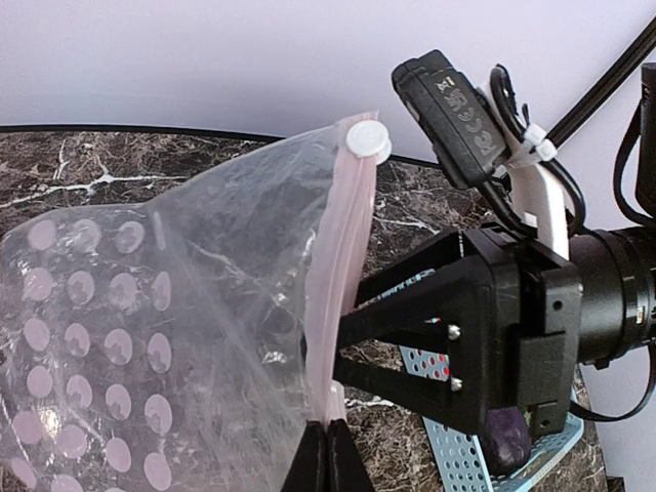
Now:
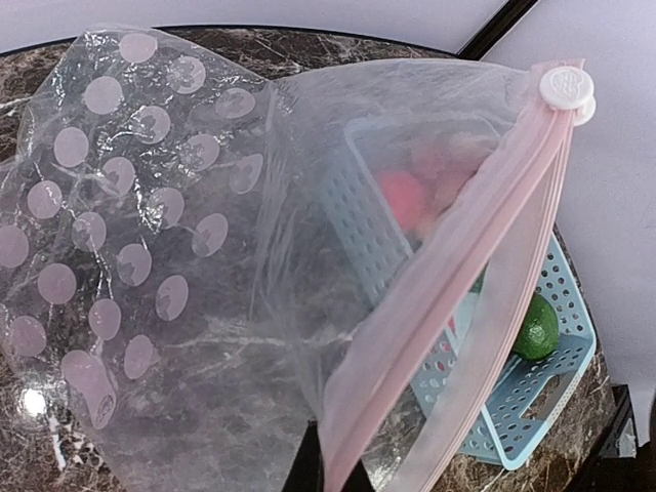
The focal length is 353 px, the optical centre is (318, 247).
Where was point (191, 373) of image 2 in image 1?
[278, 410]
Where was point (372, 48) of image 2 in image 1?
[432, 176]
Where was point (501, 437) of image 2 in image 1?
[495, 489]
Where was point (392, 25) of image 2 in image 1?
hidden
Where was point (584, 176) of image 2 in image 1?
hidden
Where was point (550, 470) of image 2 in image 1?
out of view
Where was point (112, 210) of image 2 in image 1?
[234, 284]
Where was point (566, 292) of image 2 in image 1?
hidden
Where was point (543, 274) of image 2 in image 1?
hidden
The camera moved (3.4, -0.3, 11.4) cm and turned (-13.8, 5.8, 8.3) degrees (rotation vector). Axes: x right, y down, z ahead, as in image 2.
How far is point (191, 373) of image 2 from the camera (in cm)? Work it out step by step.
Same point in image 1: (278, 410)
Lens distortion: too large to triangulate
Estimated depth ≈ 22.4 cm
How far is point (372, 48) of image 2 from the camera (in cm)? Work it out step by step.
Same point in image 1: (432, 176)
Lens distortion: too large to triangulate
Estimated depth ≈ 45.7 cm
